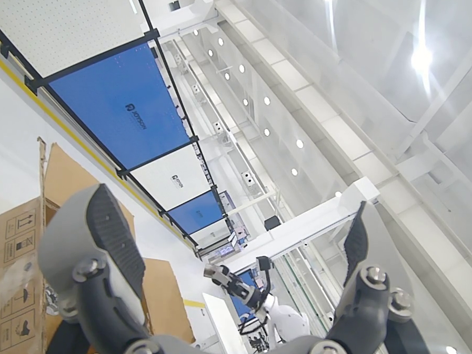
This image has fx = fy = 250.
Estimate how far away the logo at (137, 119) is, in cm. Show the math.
Real span: about 33.7 cm
Endpoints: (128, 104), (143, 129)
Apparent span = sqrt((143 - 128)^2 + (129 - 104)^2) = 29 px
Depth = focal length * real span / apparent span = 250 * 33.7 / 29 = 290.5 cm
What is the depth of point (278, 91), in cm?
946.1
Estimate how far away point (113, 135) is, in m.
2.89
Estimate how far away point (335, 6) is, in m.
6.21
